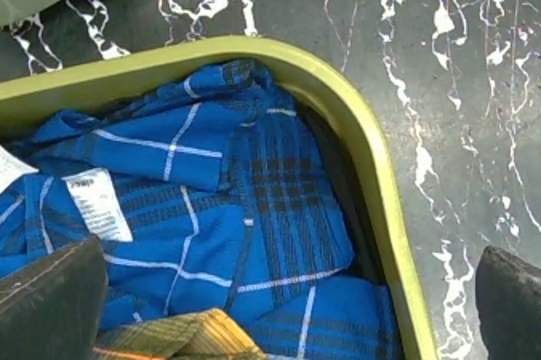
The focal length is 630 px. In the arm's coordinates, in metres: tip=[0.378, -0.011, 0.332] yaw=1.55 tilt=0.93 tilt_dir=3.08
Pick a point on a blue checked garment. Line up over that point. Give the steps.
Blue checked garment: pixel (228, 216)
Where the gripper would land: (272, 225)
Offset right in the image ≈ -0.025 m
Offset up in the image ≈ 0.004 m
Image right, in the arm's axes = (cos(yaw), sin(yaw)) = (cos(1.55), sin(1.55)) = (0.021, 1.000)
Image up, in the arm's axes = (-sin(yaw), cos(yaw)) = (-1.000, 0.021)
Move = offset right × image right + offset up × image up = -0.025 × (0.021, 1.000) + 0.004 × (-1.000, 0.021) = (-0.005, -0.025) m
Target = tip + move = (0.378, -0.011) + (-0.005, -0.025) = (0.373, -0.036) m
Length of the move = √((-0.005)² + (-0.025)²) = 0.025 m
Lined up before the move (within 0.02 m)? 0.025 ≥ 0.02, so no
